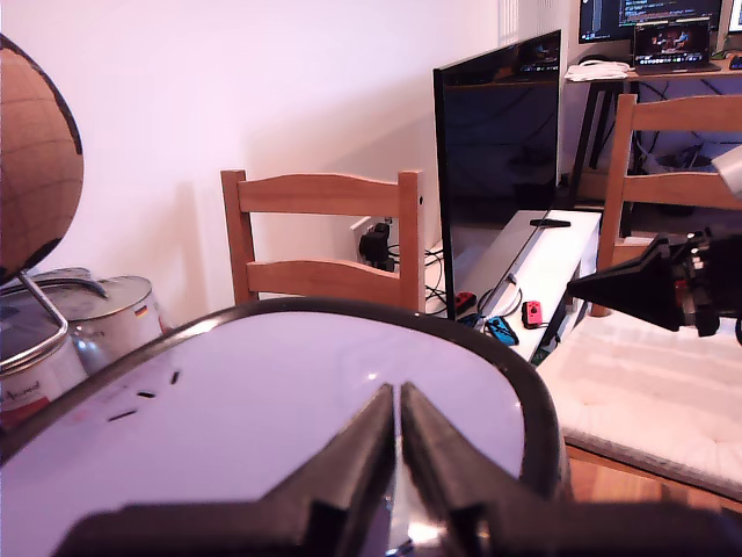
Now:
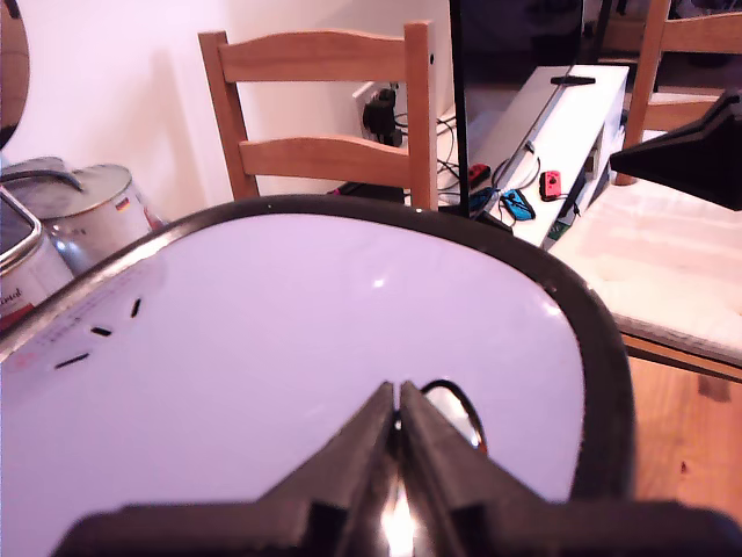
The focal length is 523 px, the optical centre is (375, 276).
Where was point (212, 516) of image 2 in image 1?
on the gripper
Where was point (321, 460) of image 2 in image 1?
on the gripper
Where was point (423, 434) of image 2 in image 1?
on the gripper
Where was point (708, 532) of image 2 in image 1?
on the gripper
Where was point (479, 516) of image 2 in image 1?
on the gripper
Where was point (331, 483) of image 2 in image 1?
on the gripper
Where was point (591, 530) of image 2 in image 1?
on the gripper
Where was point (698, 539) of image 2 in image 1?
on the gripper
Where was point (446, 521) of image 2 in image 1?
on the gripper
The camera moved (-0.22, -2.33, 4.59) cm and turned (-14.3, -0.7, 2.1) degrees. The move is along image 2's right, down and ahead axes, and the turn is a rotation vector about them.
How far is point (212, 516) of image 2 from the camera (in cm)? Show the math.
Same point in image 1: it moves with the camera, so can't triangulate
Depth by eye ≈ 5.7 cm
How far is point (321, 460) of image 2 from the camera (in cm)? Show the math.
Same point in image 1: it moves with the camera, so can't triangulate
Depth by eye ≈ 9.3 cm
